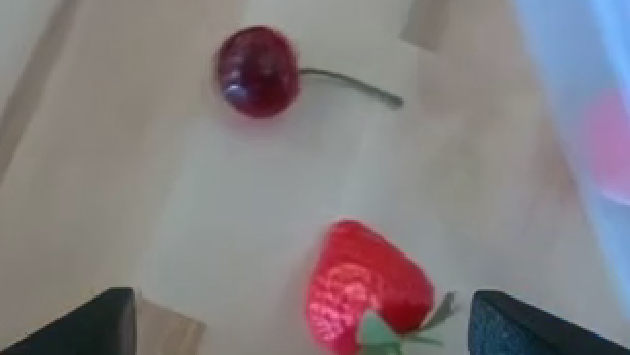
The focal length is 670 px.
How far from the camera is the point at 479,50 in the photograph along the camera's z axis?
0.227 metres

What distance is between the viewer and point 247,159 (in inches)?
8.61

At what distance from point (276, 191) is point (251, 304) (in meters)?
0.037

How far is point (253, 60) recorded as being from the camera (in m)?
0.190

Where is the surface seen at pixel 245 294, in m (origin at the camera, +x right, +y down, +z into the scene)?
(-0.023, 0.037, 0.210)

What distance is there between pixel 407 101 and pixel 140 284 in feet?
0.342

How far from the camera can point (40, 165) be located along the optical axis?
209mm

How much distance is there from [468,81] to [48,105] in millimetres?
139

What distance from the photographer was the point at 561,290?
214mm

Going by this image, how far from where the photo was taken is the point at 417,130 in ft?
0.717

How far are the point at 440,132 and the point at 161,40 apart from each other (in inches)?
3.84

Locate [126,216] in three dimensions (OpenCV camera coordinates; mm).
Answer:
(-61, 13, 210)

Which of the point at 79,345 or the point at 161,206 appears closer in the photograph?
the point at 79,345

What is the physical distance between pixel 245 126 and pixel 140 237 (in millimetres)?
50

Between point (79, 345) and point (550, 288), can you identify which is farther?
point (550, 288)

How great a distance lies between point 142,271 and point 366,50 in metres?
0.105

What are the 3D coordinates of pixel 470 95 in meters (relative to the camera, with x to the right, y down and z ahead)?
(0.050, -0.026, 0.223)

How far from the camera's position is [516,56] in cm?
22.8

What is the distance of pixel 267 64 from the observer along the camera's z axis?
0.191 metres

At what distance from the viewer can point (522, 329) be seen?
92mm

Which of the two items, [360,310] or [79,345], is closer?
[79,345]
